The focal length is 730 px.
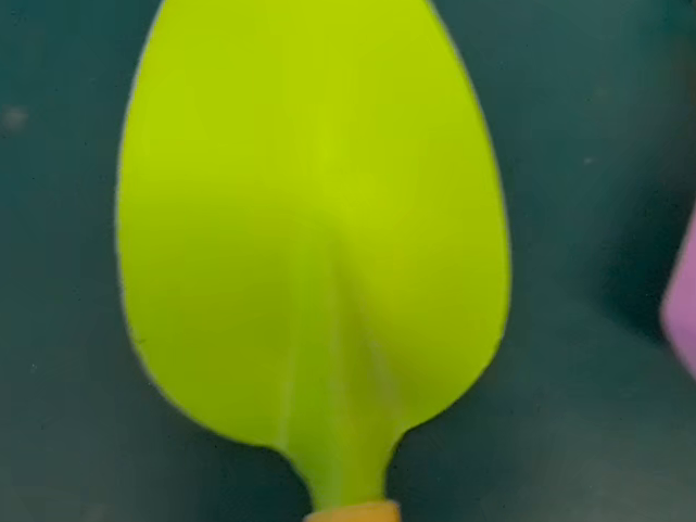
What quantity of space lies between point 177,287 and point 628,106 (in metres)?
0.099

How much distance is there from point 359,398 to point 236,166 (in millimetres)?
45

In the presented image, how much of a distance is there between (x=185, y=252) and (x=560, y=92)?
8.2 cm

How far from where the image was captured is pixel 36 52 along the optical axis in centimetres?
15.1

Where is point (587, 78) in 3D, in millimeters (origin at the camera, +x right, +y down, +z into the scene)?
(53, -37, 155)

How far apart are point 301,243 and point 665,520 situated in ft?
0.300

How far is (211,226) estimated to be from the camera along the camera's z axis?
5.38 inches

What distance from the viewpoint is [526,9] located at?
156 millimetres

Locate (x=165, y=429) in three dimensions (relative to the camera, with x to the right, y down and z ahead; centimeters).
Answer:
(-3.2, 3.0, 14.1)

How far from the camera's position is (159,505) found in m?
0.139

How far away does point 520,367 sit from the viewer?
145 millimetres

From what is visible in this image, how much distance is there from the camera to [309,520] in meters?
0.128

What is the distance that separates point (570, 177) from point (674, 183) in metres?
0.024

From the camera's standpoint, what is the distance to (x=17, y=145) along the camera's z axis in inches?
5.86

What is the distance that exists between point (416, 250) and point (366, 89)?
0.029 meters

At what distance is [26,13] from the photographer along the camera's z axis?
153 mm

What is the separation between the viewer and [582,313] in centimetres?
14.7

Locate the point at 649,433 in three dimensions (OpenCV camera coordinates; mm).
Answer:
(64, 35, 143)
